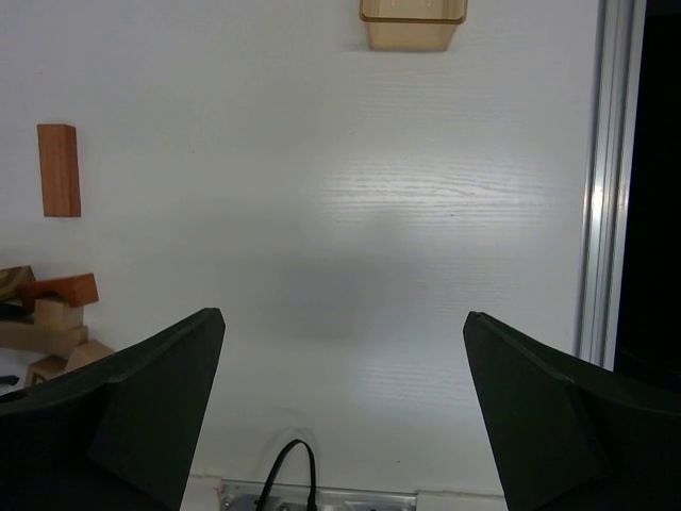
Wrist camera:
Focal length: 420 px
Judging by the picture, is the tan block @ (93, 350) right of the gripper or left of it?
[A] right [B] left
B
What should the robot do to move the tan block @ (93, 350) to where the tan cube @ (55, 316) is? Give the distances along the camera's left/right, up/down and forward/back.
[A] left: 0.03 m, up: 0.04 m, back: 0.01 m [B] left: 0.03 m, down: 0.04 m, back: 0.01 m [C] right: 0.03 m, up: 0.04 m, back: 0.01 m [D] right: 0.03 m, down: 0.04 m, back: 0.01 m
A
